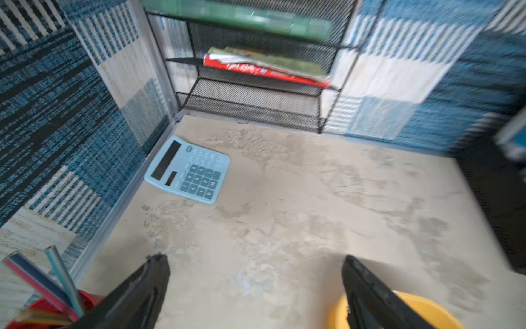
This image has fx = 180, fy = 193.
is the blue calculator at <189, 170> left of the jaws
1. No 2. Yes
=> 2
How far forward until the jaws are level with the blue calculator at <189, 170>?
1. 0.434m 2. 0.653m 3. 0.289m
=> 3
